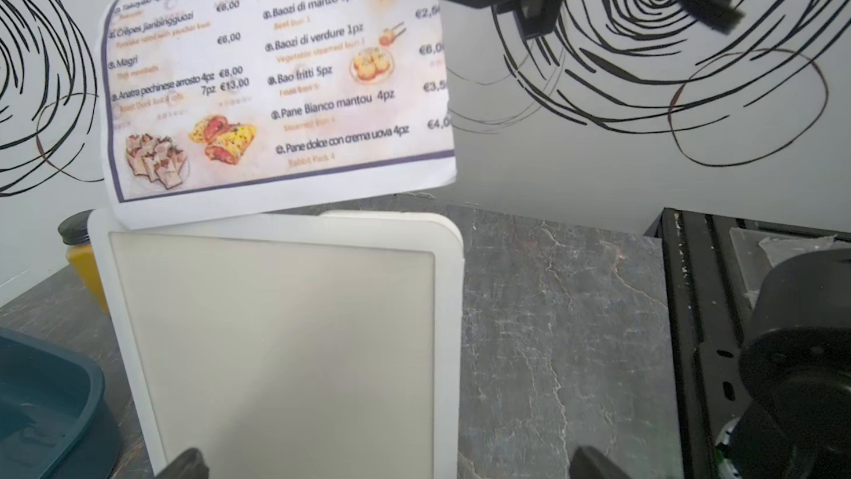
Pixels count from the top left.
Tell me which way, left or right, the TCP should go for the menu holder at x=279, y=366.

Confirmed: left.

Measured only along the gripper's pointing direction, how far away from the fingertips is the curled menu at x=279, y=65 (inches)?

3.6 in or so.

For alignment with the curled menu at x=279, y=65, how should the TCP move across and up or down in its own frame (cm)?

You'd move 3.9 cm to the left and 7.6 cm up.

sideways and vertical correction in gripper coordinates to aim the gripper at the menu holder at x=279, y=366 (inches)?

To line the gripper up with the menu holder at x=279, y=366 in its own frame, it should move 1.8 in to the left and 1.4 in down.

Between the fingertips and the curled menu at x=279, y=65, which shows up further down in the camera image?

The fingertips are further down in the camera image.

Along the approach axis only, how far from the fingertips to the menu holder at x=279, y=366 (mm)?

The menu holder at x=279, y=366 is 64 mm ahead.

